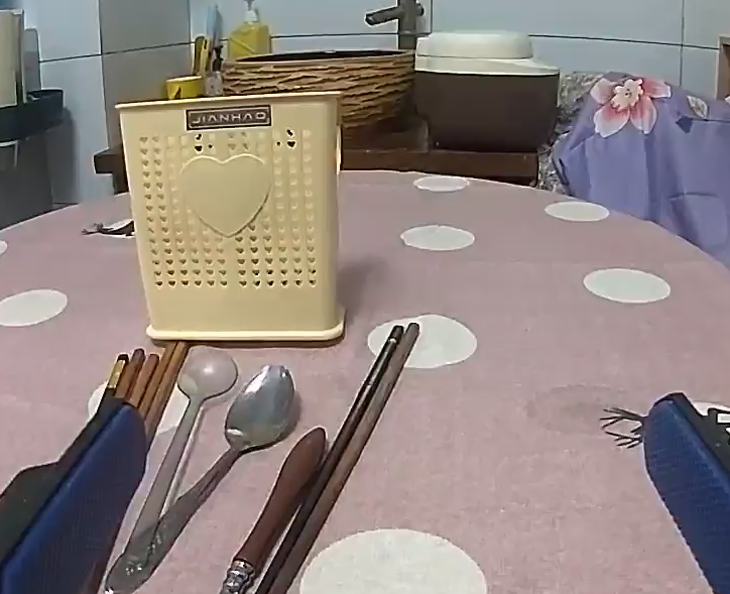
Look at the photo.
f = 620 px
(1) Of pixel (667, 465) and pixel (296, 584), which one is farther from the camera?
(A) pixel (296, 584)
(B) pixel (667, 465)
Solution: (A)
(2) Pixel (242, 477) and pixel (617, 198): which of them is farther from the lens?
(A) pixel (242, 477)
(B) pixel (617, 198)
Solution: (B)
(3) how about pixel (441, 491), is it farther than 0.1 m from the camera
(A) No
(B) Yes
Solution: (B)
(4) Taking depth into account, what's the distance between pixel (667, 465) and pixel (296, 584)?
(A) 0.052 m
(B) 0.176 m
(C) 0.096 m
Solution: (B)
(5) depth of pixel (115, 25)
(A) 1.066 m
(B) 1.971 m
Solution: (A)
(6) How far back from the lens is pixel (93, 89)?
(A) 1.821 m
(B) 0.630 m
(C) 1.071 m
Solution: (C)
